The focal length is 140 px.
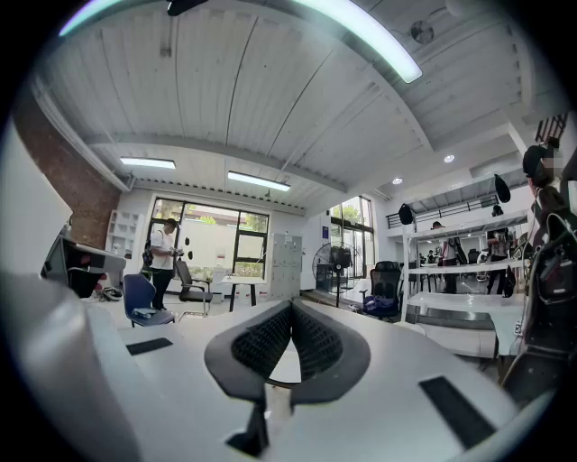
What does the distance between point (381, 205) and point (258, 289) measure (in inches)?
340.08

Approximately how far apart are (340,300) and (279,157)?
3.529 metres

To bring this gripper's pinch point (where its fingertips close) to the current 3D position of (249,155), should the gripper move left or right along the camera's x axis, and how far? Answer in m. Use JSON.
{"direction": "left", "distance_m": 0.770}

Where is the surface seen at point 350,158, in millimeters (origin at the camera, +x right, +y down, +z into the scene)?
(1093, -1378, 2315)

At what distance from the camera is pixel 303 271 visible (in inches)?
165.56

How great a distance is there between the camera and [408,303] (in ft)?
4.208

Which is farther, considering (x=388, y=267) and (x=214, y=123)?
(x=388, y=267)

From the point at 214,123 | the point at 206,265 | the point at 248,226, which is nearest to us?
the point at 214,123

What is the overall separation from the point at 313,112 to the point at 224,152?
5.086 ft

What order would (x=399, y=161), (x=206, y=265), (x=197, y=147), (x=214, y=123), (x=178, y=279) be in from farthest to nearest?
1. (x=206, y=265)
2. (x=178, y=279)
3. (x=399, y=161)
4. (x=197, y=147)
5. (x=214, y=123)

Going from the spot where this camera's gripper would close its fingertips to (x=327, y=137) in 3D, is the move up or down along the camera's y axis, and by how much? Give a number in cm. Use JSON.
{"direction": "up", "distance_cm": 153.5}

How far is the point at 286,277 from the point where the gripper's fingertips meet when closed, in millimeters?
4022

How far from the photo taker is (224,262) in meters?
3.450

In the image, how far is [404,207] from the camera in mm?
1489

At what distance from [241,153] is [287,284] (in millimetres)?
3504

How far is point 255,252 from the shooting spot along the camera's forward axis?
4.406 m

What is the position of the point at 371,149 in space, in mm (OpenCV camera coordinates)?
(1393, -1435, 2005)

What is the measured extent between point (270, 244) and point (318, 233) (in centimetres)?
210.8

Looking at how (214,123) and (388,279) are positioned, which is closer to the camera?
(214,123)

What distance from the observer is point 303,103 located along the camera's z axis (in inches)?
53.22

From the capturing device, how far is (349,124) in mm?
1599

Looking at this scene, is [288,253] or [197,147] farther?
[288,253]

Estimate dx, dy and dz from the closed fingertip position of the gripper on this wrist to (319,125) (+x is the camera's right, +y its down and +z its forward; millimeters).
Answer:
(398, -1584, 1585)

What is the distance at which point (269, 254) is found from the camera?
4.156m

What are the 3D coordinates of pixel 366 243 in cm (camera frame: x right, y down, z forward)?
(403.0, 67.9, 694.7)

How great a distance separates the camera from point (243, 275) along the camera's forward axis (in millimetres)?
4122

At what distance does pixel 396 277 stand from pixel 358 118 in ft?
8.464
